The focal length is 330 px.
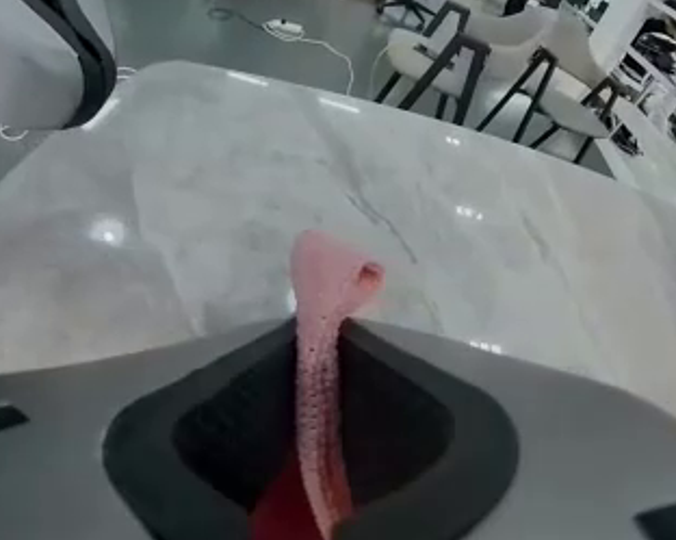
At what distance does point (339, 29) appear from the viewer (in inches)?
74.08

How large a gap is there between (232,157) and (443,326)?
0.555 feet

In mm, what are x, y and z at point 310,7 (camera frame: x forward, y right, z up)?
(1956, -199, 1984)

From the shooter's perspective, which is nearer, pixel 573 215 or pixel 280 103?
pixel 280 103

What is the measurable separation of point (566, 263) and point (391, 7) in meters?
3.226

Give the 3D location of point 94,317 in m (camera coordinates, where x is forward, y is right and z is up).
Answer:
(0.139, -0.114, -0.030)

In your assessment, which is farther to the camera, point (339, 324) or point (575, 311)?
point (575, 311)

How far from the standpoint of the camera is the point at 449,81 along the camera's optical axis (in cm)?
94.6

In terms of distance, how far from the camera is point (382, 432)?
0.285 ft

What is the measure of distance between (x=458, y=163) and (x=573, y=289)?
0.139 meters

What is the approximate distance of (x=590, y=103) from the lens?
1312mm

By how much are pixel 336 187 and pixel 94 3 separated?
0.174m

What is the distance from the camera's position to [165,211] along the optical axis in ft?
0.567

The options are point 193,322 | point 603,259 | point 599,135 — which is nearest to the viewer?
point 193,322

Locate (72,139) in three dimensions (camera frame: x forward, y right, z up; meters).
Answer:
(0.170, -0.180, 0.074)

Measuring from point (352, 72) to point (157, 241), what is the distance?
1869mm

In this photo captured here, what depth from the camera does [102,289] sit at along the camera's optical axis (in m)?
0.146

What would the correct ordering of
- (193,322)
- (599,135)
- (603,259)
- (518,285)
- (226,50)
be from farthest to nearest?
(226,50), (599,135), (603,259), (518,285), (193,322)

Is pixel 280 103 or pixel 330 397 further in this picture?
pixel 280 103

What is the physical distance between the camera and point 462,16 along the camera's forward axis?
1041 millimetres

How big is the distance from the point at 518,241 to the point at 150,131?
0.287 metres

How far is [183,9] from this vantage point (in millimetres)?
1534

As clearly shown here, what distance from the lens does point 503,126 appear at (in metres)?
1.738
